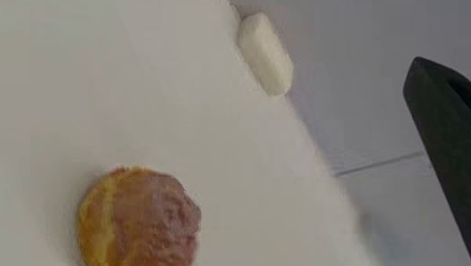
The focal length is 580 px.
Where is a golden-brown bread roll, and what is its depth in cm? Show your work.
Pixel: (138, 212)
Endpoints: (79, 223), (195, 238)
Apparent span = sqrt((195 - 79)**2 + (238 - 223)**2) = 117 px
True span ~ 6.9 cm
Depth = focal length * true span / apparent span = 580 * 6.9 / 117 = 34.2 cm
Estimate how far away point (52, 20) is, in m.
0.389
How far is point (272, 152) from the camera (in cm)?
64.8
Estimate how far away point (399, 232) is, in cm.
81.7
